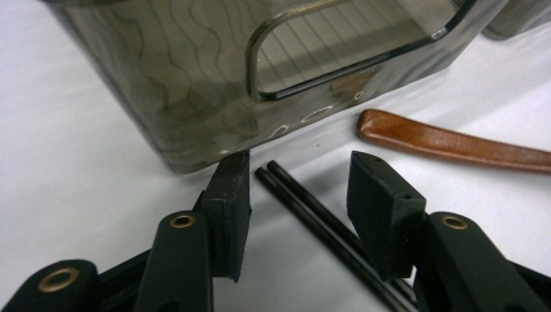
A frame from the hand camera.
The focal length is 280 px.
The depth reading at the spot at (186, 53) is 6 cm.
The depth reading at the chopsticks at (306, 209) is 11 cm.
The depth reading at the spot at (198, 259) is 6 cm.
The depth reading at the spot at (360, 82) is 11 cm.
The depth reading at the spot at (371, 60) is 10 cm.
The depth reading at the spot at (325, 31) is 15 cm.
